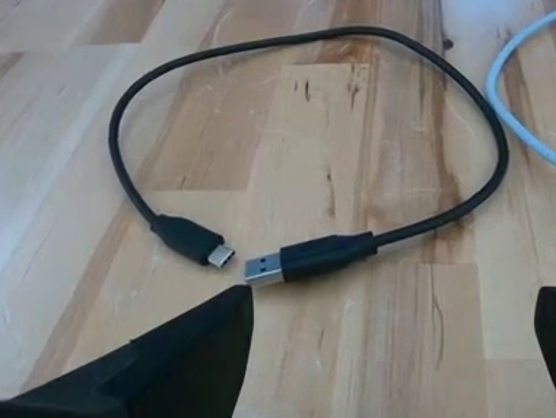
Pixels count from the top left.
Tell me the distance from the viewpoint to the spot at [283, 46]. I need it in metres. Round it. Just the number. 0.26
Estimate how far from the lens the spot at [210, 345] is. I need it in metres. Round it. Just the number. 0.08
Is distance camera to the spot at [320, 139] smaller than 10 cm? No.
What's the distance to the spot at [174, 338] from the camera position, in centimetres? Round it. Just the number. 8
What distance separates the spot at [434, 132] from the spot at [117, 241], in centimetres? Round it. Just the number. 14
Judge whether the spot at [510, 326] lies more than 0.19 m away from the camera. No.
